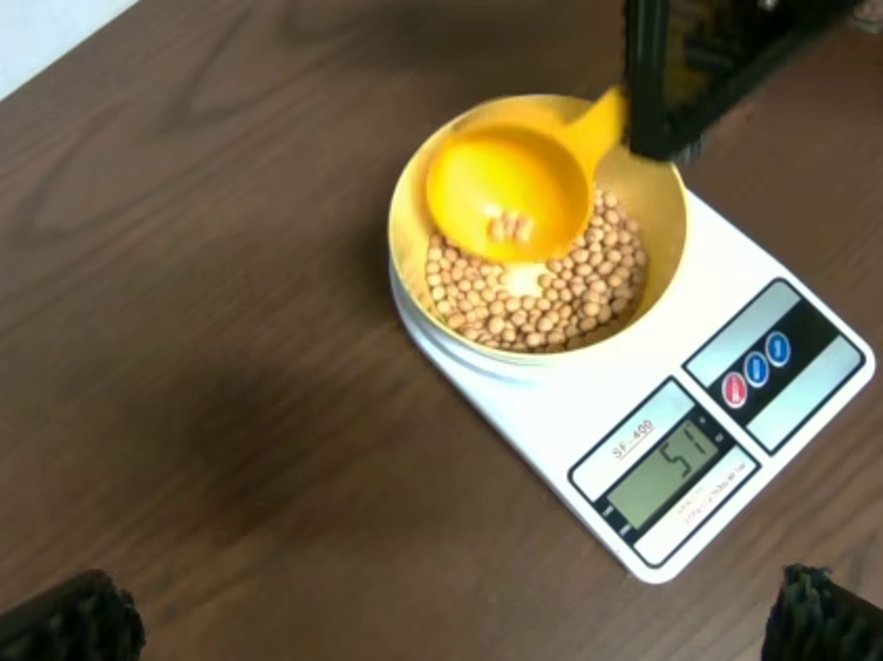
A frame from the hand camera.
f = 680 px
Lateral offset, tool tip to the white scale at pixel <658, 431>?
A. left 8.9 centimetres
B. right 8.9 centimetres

B. right 8.9 centimetres

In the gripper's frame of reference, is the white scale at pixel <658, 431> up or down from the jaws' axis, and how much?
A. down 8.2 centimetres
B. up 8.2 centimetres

A. down 8.2 centimetres

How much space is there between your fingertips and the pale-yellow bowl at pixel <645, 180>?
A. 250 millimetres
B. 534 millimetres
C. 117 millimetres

A. 250 millimetres

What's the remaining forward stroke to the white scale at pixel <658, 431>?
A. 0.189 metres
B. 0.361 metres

A. 0.189 metres

